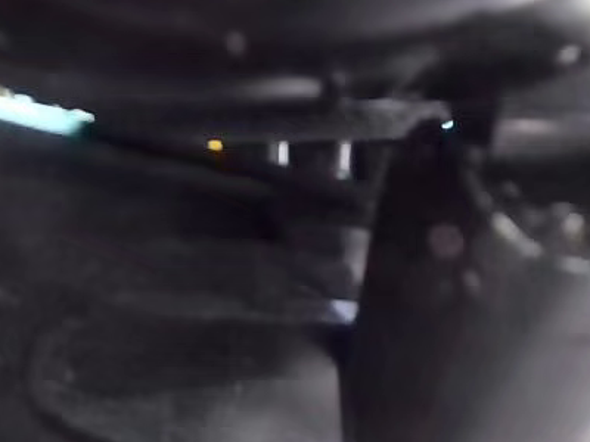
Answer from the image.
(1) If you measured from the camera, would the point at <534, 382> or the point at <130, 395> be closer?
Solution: the point at <534, 382>
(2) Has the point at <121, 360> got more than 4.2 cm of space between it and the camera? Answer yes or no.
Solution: yes
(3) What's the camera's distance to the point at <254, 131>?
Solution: about 6.9 cm
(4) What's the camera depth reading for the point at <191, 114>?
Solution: about 6.4 cm
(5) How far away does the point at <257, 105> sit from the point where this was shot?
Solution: about 6.2 cm
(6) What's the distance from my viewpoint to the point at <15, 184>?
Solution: about 7.8 cm
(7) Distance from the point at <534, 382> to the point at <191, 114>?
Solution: about 5.8 cm
